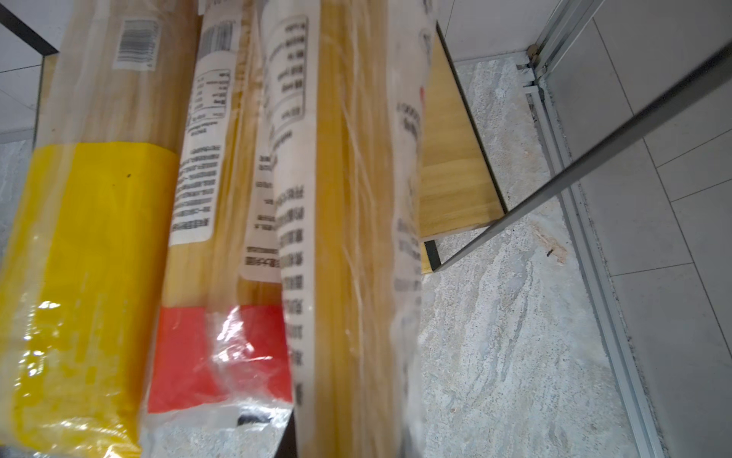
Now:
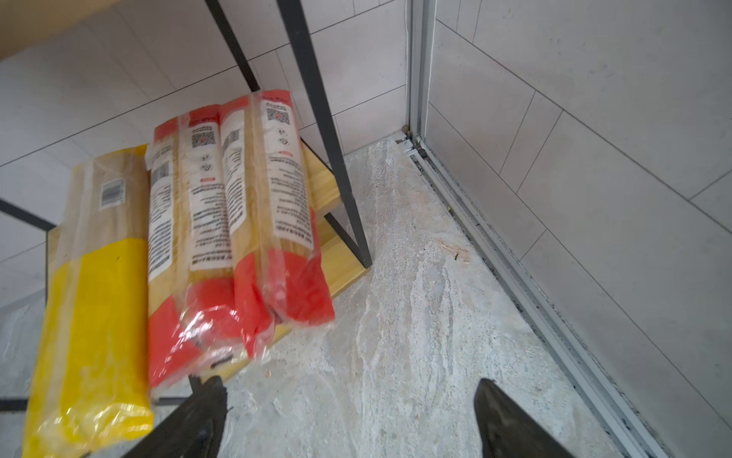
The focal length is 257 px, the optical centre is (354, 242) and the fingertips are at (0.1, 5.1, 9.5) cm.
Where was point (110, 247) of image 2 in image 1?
[120, 147]
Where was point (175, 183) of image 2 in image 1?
[239, 74]
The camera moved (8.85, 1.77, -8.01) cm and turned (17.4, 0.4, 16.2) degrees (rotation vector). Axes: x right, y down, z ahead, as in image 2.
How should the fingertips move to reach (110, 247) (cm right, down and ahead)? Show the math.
Same point in image 1: (120, 147)
Lens distortion: small, but non-square pixels can throw off triangulation
Depth ≈ 23.4 cm
Right of the camera ≈ -22.3 cm
Down from the camera ≈ 0.3 cm
From the fingertips = (right, down, depth) − fingertips = (-22.3, 0.3, 23.4) − (0.1, 5.1, 9.5) = (-22.4, -4.8, 13.9) cm
Is that point where the fingertips would close? no
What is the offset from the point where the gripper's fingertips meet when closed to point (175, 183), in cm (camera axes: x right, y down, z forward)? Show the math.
Same point in image 1: (239, 74)
Lens distortion: small
Without the rotation = (239, 74) rotated by (-17.4, -0.4, -16.2) degrees = (223, 201)
Parallax in x = 223 − 175 = 48 px
Pixels from centre = 223 − 354 = -131 px
Depth = (focal length × move right − pixels from centre × move ahead) ÷ parallax = (257 × 8.85 − (-131) × (-8.01)) ÷ 48 = (2274.45 − 1049.31) ÷ 48 = 1225.14 ÷ 48 = 25.5 cm
Right of the camera ≈ -17.8 cm
Down from the camera ≈ -5.4 cm
From the fingertips = (right, down, depth) − fingertips = (-17.8, -5.4, 25.5) − (0.1, 5.1, 9.5) = (-17.9, -10.5, 16.0) cm
Is that point where the fingertips would close? no
